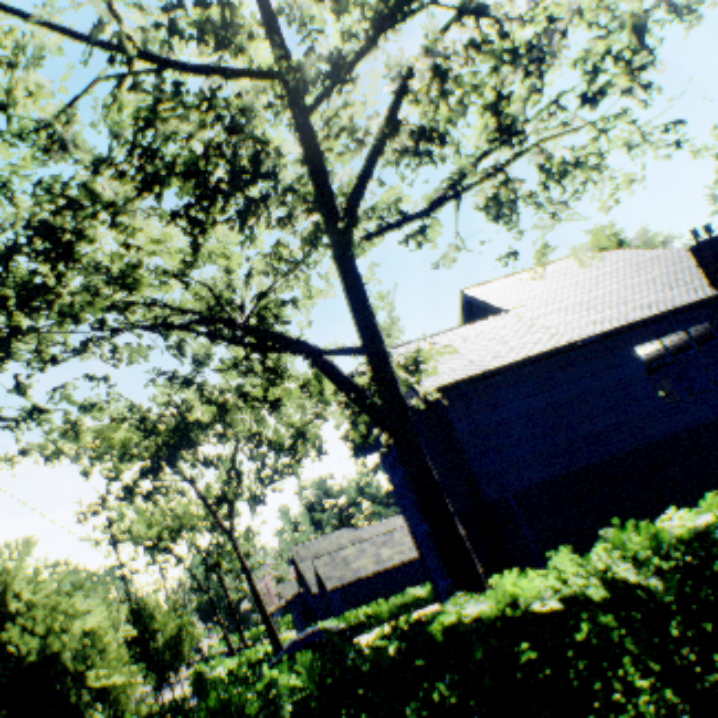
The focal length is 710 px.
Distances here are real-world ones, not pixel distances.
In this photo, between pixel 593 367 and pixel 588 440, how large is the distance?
7.46 feet

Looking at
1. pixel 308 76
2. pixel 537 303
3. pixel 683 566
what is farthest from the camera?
pixel 537 303

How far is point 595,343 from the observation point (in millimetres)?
22574

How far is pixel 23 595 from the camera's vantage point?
50.2 ft

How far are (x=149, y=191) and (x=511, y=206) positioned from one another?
18.4 ft

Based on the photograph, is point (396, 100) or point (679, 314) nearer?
point (396, 100)

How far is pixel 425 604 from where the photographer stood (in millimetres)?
47096

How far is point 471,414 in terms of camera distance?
20.9 meters

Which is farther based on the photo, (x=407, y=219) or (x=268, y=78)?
(x=407, y=219)

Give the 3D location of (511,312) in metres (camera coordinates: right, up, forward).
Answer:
(5.00, 1.62, 25.17)

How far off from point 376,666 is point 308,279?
7833mm

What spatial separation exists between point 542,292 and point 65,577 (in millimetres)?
18525

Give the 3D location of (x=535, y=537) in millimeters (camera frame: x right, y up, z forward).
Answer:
(4626, -4843, 20172)

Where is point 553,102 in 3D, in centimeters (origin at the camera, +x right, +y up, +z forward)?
(267, 365, 1048)

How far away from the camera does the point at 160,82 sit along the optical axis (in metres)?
8.97

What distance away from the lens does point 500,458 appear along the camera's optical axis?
68.1 feet

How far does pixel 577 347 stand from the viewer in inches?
876

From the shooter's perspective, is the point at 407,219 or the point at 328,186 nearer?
the point at 328,186

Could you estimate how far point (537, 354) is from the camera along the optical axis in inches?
861

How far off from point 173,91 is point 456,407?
46.9 feet

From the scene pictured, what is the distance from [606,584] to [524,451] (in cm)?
1094

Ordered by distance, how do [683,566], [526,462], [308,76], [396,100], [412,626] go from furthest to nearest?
1. [526,462]
2. [396,100]
3. [683,566]
4. [412,626]
5. [308,76]

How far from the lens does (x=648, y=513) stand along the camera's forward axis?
2101 cm
